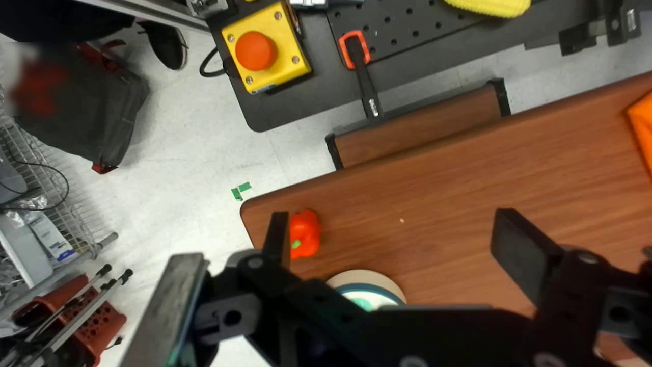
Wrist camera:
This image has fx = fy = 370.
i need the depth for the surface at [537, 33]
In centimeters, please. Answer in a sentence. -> From the lens, the surface at [537, 33] is about 41.4 cm away.
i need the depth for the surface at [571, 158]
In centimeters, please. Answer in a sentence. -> From the lens, the surface at [571, 158] is about 41.4 cm away.
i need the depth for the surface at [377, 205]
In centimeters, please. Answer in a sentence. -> From the lens, the surface at [377, 205] is about 45.4 cm away.
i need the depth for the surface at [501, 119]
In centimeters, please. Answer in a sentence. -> From the lens, the surface at [501, 119] is about 42.4 cm away.
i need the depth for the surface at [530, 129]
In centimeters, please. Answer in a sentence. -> From the lens, the surface at [530, 129] is about 40.9 cm away.
